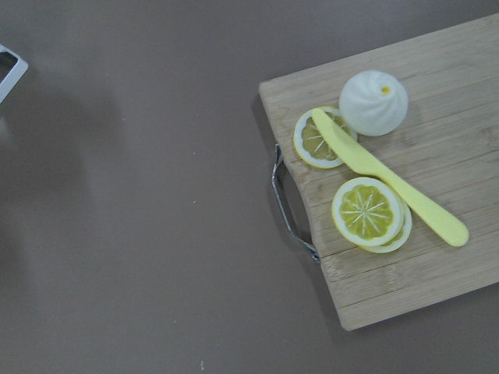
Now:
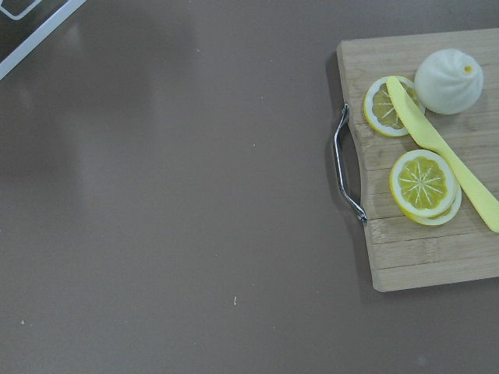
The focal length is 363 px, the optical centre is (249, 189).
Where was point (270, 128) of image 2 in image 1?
[207, 183]
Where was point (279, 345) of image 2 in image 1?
out of view
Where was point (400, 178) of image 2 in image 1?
[342, 211]
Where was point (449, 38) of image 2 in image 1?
[369, 58]
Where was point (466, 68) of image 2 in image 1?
[383, 90]
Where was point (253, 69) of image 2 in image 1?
[180, 128]
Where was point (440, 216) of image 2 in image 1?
[393, 242]
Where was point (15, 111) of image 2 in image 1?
out of view
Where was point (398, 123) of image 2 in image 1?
[332, 154]
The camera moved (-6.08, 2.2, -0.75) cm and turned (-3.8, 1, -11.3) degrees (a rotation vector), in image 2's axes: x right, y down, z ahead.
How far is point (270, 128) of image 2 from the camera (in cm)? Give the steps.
In image 1: (207, 183)
Lens distortion: small
With the camera's turn undone = (207, 183) rotated by (3.8, -1, 11.3) degrees = (205, 150)
Shift in x = 205 − 270 = -65 px
Pixels from centre = 205 − 249 = -44 px
Depth = (focal length × move right − pixels from centre × move ahead) / shift = (363 × (-6.08) − (-44) × (-0.75)) / (-65) = (-2207.04 − 33) / (-65) = -2240.04 / (-65) = 34.5 cm
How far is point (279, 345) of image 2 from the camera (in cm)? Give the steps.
In image 1: out of view, so can't triangulate
Depth ≈ 32.0 cm
